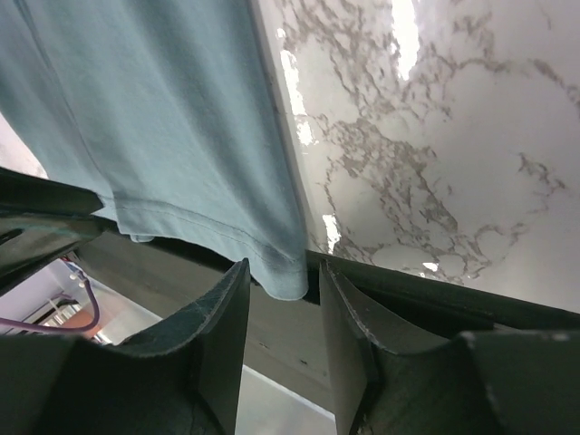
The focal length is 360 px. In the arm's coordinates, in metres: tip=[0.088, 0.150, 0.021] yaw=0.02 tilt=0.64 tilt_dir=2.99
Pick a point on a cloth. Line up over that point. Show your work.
Cloth: pixel (138, 99)
Going straight down, the gripper lands at: (295, 255)
Gap right in the picture ≈ -0.088 m
Gap up in the picture ≈ 0.048 m
Picture right, in the arm's axes = (cos(yaw), sin(yaw)) = (cos(0.02), sin(0.02)) = (1.000, 0.020)
Picture up, in the arm's axes = (-sin(yaw), cos(yaw)) = (-0.020, 1.000)
Move = gap right × picture right + gap up × picture up = -0.088 × (1.000, 0.020) + 0.048 × (-0.020, 1.000) = (-0.089, 0.046) m
Target = tip + move = (0.088, 0.150) + (-0.089, 0.046) = (-0.001, 0.196) m
Length of the move = √((-0.089)² + 0.046²) = 0.100 m
Already lined up (within 0.02 m)? 0.100 ≥ 0.02, so no
